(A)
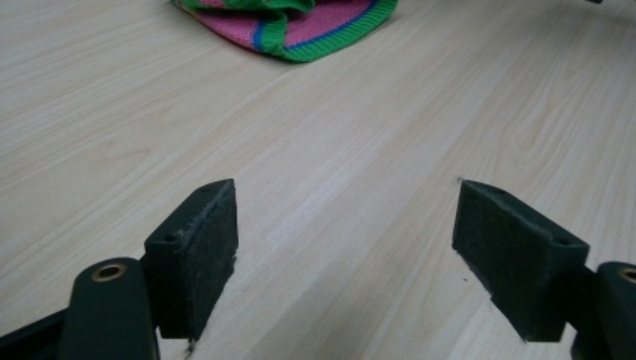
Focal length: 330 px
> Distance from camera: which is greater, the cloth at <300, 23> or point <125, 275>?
The cloth at <300, 23>
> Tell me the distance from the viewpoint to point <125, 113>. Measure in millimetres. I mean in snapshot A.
201 mm
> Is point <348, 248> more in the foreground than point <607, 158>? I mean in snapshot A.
Yes
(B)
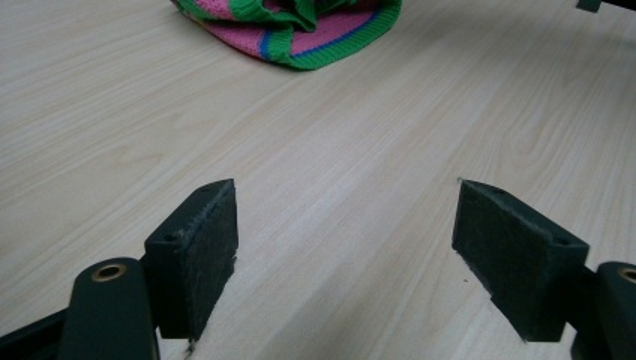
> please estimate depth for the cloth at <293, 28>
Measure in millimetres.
277 mm
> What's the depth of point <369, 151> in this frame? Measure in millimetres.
201 mm
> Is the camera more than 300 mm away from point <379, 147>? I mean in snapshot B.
No
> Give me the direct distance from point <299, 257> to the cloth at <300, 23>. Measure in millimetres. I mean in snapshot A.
204 mm
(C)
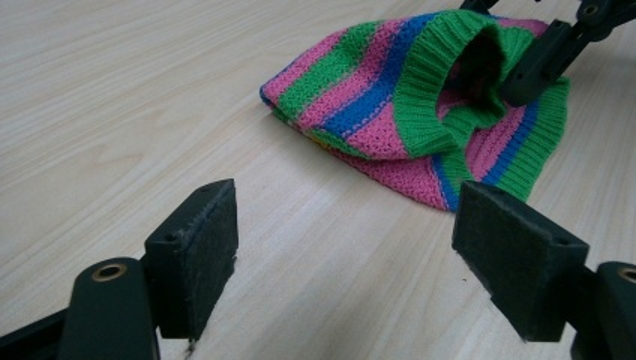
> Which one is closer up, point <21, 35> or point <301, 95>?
Point <301, 95>
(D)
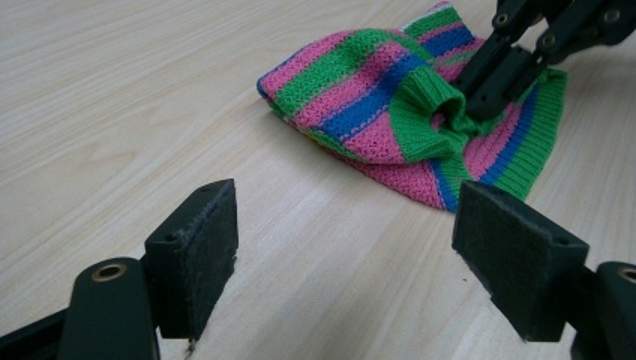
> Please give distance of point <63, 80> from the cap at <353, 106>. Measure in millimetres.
188 mm
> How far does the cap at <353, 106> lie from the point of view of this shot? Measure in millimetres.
171 mm
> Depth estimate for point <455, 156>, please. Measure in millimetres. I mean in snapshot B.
202 mm
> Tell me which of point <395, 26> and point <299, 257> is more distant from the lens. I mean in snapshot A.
Point <395, 26>
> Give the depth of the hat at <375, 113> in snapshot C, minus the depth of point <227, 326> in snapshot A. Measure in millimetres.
36 mm
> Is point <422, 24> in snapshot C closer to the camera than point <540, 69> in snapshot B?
Yes
